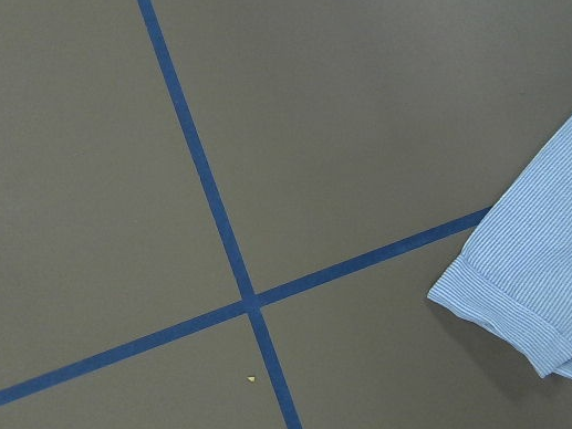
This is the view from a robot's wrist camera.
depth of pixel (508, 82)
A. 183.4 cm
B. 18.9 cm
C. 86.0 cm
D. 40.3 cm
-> D
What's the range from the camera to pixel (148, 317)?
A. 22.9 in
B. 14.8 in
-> B
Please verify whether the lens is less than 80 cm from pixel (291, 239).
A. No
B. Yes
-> B
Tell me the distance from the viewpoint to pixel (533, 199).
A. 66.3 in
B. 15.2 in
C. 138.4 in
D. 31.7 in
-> B
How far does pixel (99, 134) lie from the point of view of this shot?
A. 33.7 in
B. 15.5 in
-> B
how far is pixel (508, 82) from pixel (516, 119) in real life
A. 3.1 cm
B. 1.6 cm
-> A
